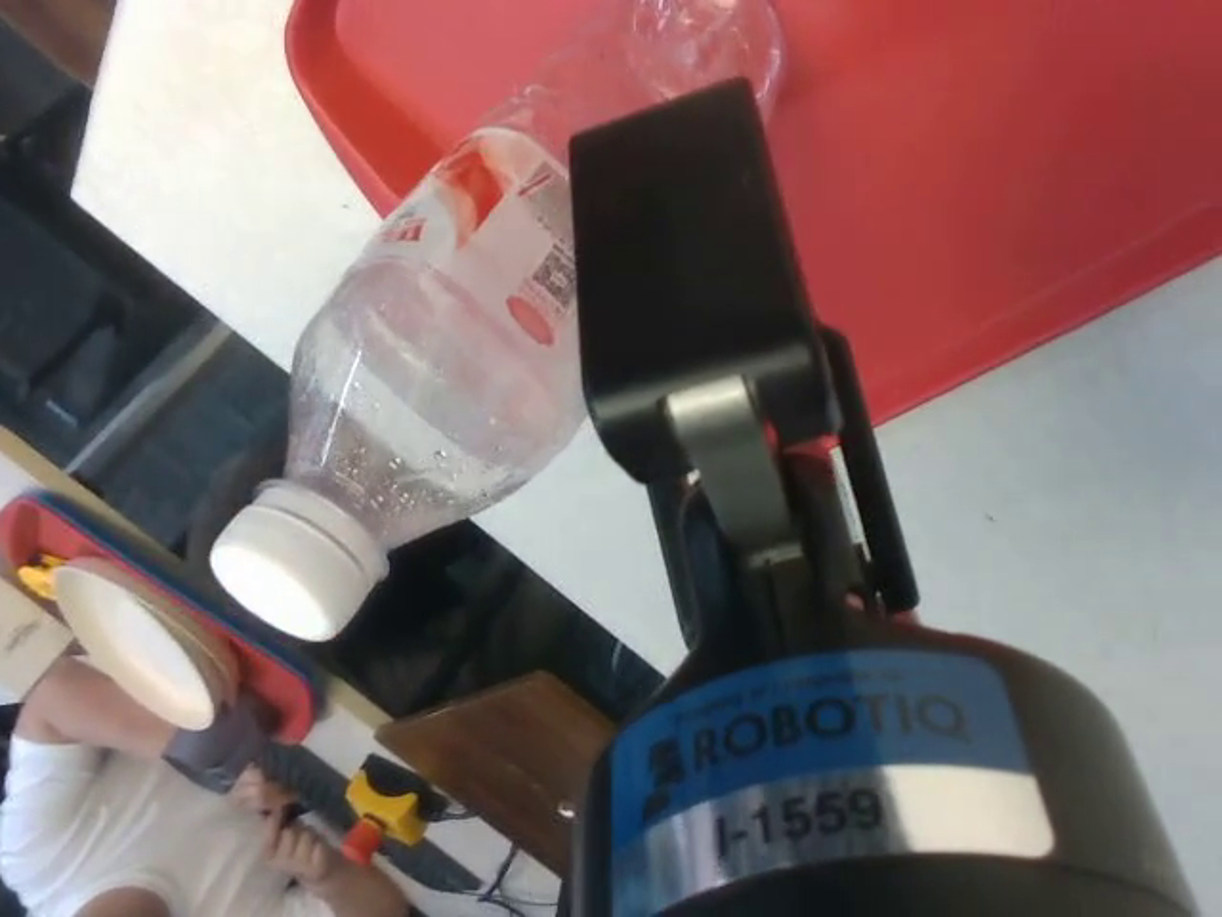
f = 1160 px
1. The cap near [294, 558] width? Use cm. Return JSON.
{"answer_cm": 3.2}
2. Where along the depth axis is the red tray near [999, 167], counting from the camera? Use cm. Return JSON.
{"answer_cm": 35.3}
3. Need the closer of the bottle near [434, 396] and the white cloth near [96, 822] to the camera. Return JSON.
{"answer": "bottle"}
